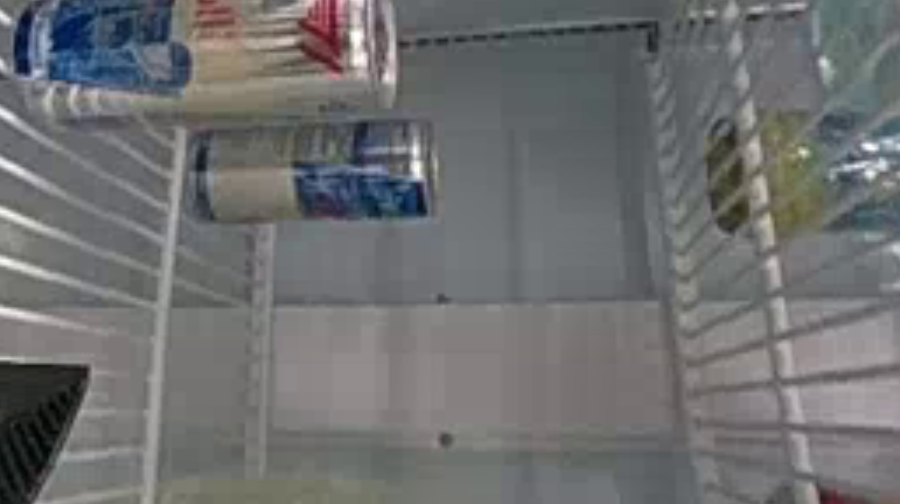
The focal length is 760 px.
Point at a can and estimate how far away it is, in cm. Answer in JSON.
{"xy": [323, 169], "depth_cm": 39.1}
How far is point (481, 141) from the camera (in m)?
0.571
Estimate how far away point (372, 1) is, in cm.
25.0
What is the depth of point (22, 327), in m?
0.577
